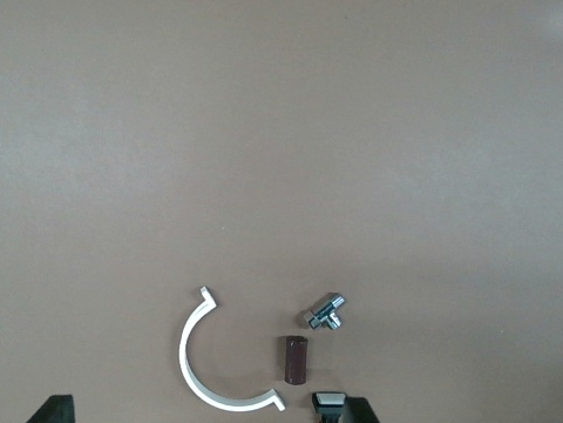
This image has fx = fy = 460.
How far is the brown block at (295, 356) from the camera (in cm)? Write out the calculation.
True size: about 6.6 cm
Endpoints: (295, 384), (296, 336)
Size in the image = sqrt((296 - 295)^2 + (384 - 336)^2) = 48 px
Depth = focal length * true size / size in the image = 460 * 6.6 / 48 = 63.2 cm
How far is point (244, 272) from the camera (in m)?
0.621
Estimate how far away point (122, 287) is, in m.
0.614
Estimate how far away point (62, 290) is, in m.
0.610
